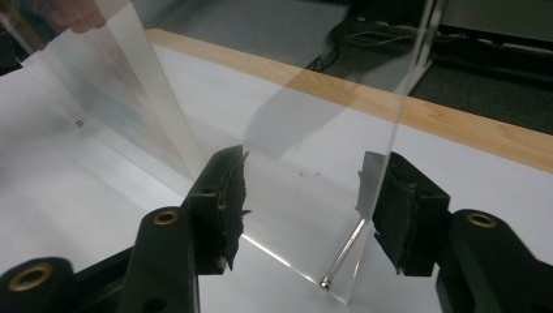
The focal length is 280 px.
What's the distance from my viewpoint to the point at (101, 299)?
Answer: Its depth is about 61mm.
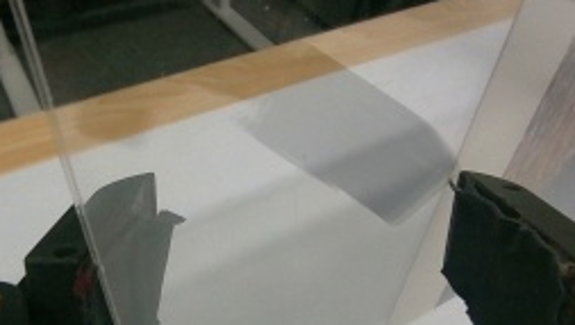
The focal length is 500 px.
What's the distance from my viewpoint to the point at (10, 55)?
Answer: Its depth is about 1464mm.
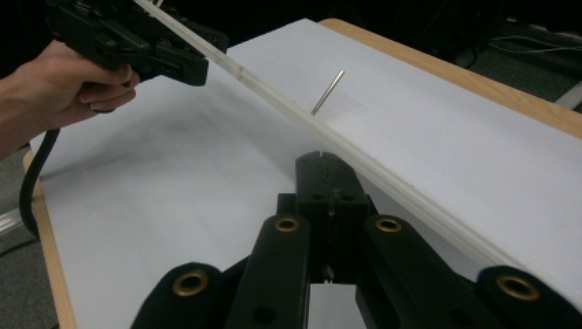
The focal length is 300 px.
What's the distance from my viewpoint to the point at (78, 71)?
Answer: Its depth is about 238mm.
